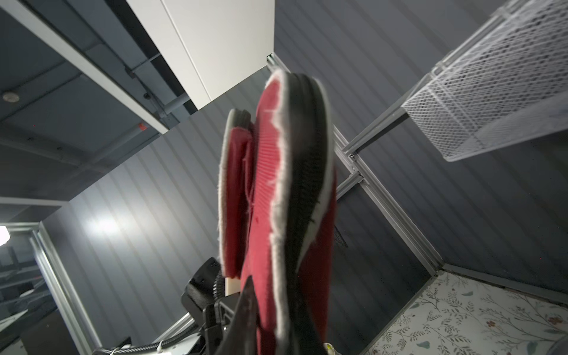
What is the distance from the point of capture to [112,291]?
0.645 metres

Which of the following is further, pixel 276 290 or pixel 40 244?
pixel 40 244

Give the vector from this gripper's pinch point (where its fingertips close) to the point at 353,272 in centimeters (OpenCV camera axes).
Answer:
(26.7, 26.2, 58.9)

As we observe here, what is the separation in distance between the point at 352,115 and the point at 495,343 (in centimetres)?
57.8

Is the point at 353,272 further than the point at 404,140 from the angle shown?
Yes

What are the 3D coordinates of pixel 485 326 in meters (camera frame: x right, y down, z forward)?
(0.448, 0.302, 0.426)

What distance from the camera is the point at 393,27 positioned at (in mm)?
387

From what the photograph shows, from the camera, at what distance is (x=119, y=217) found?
69.0cm

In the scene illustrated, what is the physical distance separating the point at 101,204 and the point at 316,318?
0.888 metres

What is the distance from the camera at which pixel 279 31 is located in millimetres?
746

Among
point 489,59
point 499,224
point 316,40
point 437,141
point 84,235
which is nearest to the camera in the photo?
point 489,59

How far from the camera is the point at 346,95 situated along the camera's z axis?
610 mm

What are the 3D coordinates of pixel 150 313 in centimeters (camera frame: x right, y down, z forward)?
(-40.0, 41.2, 63.3)

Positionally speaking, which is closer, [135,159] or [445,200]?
[445,200]

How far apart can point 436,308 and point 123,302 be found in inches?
36.54

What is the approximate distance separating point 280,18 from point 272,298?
82.7 centimetres

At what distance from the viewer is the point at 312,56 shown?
65.2cm

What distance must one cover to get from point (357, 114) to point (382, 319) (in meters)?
0.626

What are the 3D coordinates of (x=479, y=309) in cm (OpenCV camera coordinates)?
(47.0, 29.1, 46.0)

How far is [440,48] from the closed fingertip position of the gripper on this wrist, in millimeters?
452

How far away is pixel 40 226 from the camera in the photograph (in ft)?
2.214

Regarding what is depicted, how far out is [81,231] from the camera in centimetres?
68.2

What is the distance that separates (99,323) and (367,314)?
33.89 inches

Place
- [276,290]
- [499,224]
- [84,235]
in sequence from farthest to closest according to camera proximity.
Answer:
1. [84,235]
2. [499,224]
3. [276,290]

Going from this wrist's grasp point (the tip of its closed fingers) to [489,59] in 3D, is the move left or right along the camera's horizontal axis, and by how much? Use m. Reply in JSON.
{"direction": "right", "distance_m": 0.224}

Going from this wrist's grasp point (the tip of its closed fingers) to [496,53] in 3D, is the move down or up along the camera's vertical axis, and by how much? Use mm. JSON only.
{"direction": "up", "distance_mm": 166}

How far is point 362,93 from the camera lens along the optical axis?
54.9 centimetres
